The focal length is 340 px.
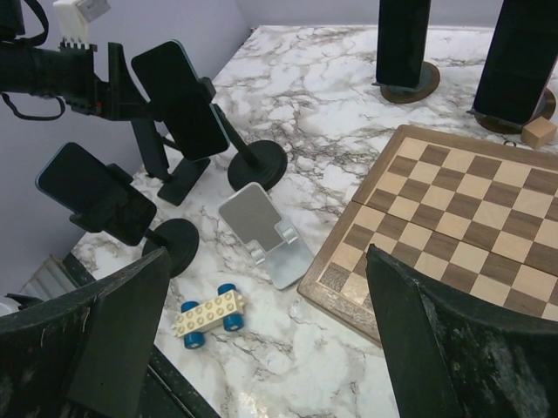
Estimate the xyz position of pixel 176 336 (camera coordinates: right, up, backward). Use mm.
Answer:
(-148, -177, -481)

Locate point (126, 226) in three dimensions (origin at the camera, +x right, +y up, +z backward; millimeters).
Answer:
(-207, -21, -457)

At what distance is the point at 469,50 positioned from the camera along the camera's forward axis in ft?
1.81

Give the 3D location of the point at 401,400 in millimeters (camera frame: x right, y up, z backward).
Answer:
(38, -59, -106)

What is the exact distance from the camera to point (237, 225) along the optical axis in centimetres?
43.6

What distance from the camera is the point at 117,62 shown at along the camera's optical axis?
0.45m

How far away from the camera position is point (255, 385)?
0.42 metres

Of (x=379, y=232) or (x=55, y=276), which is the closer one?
(x=379, y=232)

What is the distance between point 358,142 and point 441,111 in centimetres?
12.9

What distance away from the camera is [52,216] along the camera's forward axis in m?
0.71

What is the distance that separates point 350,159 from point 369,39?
0.30m

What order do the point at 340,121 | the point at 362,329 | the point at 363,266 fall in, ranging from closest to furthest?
the point at 362,329 → the point at 363,266 → the point at 340,121

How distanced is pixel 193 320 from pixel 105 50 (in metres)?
0.57

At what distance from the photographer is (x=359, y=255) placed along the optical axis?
42.3 centimetres

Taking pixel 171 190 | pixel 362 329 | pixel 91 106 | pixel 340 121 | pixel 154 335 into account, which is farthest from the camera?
pixel 171 190

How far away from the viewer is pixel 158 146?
58.7 cm

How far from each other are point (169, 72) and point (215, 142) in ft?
0.33

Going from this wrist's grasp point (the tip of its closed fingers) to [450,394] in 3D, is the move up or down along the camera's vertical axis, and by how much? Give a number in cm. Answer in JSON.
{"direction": "down", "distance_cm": 2.1}

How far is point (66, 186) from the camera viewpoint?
1.304 ft

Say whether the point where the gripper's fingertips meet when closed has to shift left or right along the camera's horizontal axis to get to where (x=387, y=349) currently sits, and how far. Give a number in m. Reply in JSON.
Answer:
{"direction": "right", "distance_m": 0.043}

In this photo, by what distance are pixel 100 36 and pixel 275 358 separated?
681 millimetres

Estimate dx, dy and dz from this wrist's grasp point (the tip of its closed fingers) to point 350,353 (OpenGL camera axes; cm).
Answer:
(8.6, -14.6, -24.5)

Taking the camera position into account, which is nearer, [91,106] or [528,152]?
[528,152]

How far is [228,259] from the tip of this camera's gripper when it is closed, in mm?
396

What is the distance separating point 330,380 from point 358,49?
23.23 inches

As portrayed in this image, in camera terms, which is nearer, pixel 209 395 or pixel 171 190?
pixel 209 395

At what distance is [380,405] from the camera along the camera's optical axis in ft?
1.17
